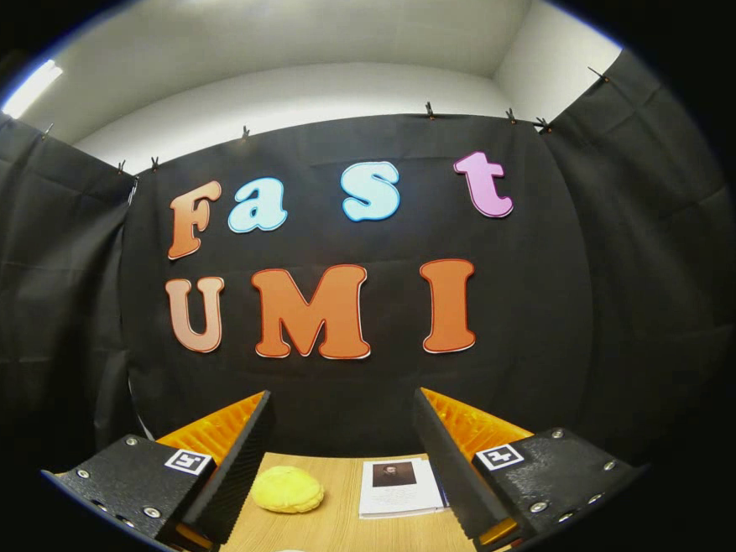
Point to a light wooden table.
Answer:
[337, 530]

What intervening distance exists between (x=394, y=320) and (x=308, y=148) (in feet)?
2.78

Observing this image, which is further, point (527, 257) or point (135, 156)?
point (135, 156)

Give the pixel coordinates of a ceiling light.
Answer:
[32, 88]

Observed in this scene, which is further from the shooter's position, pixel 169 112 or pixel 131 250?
pixel 169 112

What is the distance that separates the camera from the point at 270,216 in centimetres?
94.0

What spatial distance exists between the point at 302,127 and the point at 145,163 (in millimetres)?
1078

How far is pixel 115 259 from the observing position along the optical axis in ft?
3.00

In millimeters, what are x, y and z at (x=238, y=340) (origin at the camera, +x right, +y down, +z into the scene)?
(-450, 259, 867)

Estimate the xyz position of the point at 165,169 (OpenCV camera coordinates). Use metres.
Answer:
(-1.057, -0.670, 1.070)

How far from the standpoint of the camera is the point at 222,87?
4.169ft

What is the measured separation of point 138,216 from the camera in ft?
3.29

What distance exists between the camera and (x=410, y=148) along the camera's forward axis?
989 millimetres

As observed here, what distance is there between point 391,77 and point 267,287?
1570 millimetres

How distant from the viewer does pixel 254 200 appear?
96.1 centimetres

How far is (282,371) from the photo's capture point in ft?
2.73

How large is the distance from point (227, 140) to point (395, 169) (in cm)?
93.0

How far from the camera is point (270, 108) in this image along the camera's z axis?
119.3 centimetres

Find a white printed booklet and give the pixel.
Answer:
[399,488]

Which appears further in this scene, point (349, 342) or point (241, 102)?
point (241, 102)
